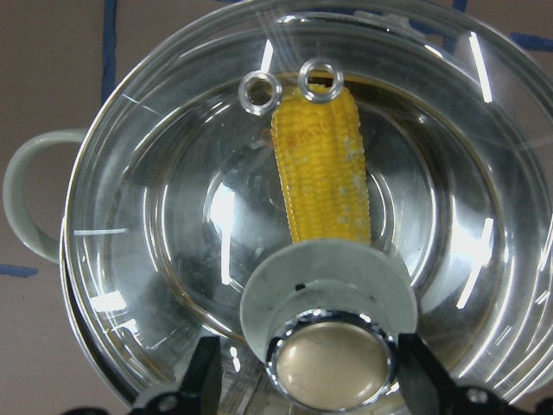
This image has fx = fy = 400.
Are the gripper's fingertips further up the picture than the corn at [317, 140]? No.
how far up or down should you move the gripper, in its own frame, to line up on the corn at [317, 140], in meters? For the arm to point straight at the corn at [317, 140], its up/down shift in the tool frame is 0.087 meters up.
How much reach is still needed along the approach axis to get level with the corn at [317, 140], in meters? Moving straight along its axis, the tool tip reaches the level of the corn at [317, 140] after 0.062 meters.
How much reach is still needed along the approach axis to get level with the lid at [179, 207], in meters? Moving straight along its axis, the tool tip reaches the level of the lid at [179, 207] after 0.109 meters.
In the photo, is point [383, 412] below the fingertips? Yes.
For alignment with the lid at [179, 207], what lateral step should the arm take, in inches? The off-center distance of the lid at [179, 207] from the gripper centerline is 3.0 inches left.
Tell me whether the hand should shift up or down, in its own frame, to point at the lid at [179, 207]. To aim directly at the lid at [179, 207], the end effector must shift, in its own frame, up.
